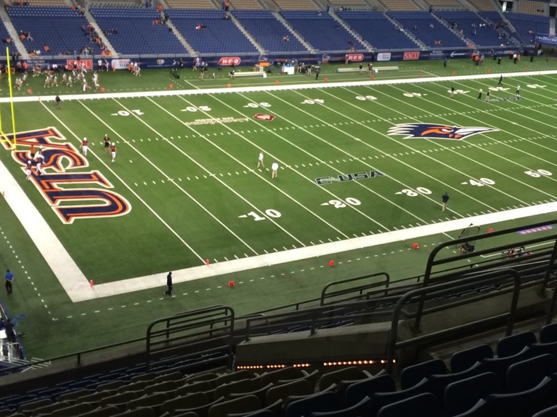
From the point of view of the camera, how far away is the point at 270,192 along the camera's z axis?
2919 cm

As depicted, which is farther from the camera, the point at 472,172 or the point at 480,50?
the point at 480,50

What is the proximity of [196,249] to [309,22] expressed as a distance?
123ft

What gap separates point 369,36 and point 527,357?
53775 millimetres

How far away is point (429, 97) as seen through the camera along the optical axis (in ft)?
152

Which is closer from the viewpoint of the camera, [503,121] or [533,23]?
[503,121]

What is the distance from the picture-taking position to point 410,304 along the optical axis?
943 centimetres

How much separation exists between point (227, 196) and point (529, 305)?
2005cm

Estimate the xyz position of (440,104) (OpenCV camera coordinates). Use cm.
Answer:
(1014, -650, 4460)

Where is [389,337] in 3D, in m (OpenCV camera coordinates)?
(1.33, 1.54, 8.37)

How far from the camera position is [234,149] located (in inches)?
1331

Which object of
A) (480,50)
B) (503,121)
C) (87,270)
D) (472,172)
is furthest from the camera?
(480,50)

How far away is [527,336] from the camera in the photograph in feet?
25.3

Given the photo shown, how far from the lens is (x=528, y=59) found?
6271 cm

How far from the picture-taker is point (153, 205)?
27299 millimetres

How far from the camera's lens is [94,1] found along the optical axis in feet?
173

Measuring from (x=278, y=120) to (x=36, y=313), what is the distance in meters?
21.6

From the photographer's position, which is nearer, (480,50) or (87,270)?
(87,270)

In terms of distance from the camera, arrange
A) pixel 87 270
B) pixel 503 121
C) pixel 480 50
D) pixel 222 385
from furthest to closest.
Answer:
pixel 480 50 > pixel 503 121 > pixel 87 270 > pixel 222 385

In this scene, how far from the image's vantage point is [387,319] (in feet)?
33.7

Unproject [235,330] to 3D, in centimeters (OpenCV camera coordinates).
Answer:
(-88, 250, 1442)

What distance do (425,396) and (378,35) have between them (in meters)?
55.6

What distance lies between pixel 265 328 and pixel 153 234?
12055 mm
